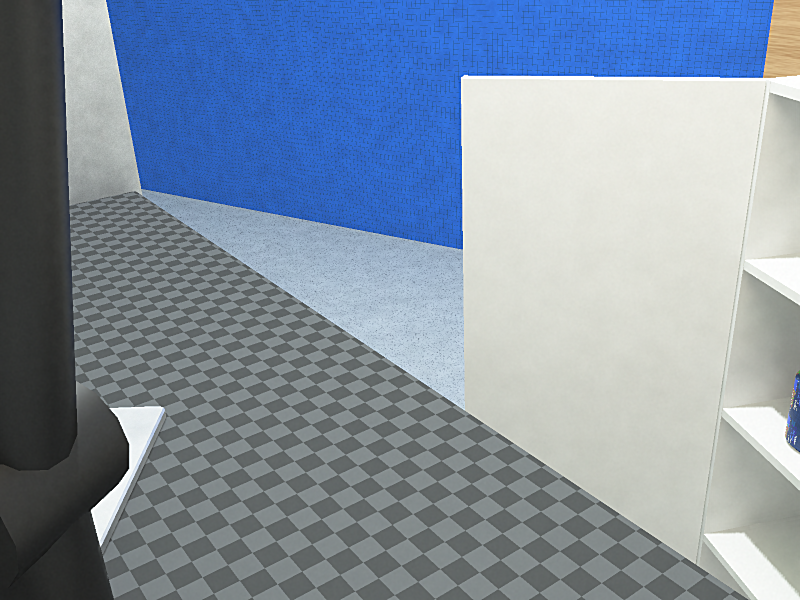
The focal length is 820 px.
> Please compute the straight-line distance between the surface at [53, 572] and the surface at [278, 104].
[A] 604.5cm
[B] 341.9cm
B
> How far off is the surface at [561, 166] from whoever took this picture?
[A] 103.7cm
[B] 59.2cm
[C] 33.8cm
[D] 19.3cm
A
> The surface at [278, 104] vs the surface at [57, 538]: is the first one nearer the camera?
[A] No
[B] Yes
A
> Which is closer: the surface at [422, 229], the surface at [290, 524]?
[A] the surface at [422, 229]
[B] the surface at [290, 524]
B
> Depth of the surface at [437, 217] from the viewer?
[A] 82.6cm
[B] 705.6cm
[C] 345.2cm
[D] 168.9cm
C
> What is the depth value of the surface at [53, 572]?
[A] 25.3cm
[B] 44.6cm
B
> Find the distance between the surface at [290, 524] and the surface at [57, 538].
[A] 58.8cm
[B] 26.8cm
[C] 12.2cm
B
